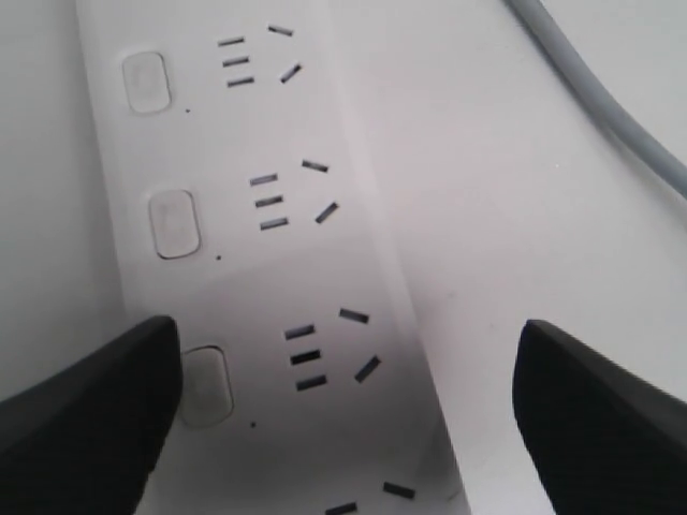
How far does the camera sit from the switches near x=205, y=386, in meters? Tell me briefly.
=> The range from the camera to the switches near x=205, y=386 is 0.133 m.
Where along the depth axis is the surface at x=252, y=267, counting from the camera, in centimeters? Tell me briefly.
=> In camera coordinates, the surface at x=252, y=267 has a depth of 14.3 cm.
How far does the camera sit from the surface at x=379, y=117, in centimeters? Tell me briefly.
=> Seen from the camera, the surface at x=379, y=117 lies at a depth of 18.6 cm.
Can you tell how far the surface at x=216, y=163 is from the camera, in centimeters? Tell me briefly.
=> Along the camera's viewing axis, the surface at x=216, y=163 is 15.0 cm out.
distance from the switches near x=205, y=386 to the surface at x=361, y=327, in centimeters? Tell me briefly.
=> The straight-line distance between the switches near x=205, y=386 and the surface at x=361, y=327 is 4.2 cm.
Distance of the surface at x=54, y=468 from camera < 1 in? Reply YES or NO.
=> NO
